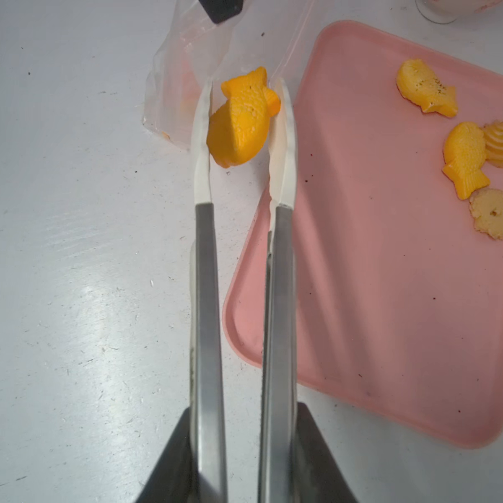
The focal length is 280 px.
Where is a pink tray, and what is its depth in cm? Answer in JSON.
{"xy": [392, 304], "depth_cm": 22.6}
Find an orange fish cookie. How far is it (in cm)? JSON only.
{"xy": [240, 120], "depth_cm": 14.9}
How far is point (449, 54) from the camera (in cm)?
29.1
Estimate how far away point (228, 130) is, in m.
0.149
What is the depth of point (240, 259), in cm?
22.8
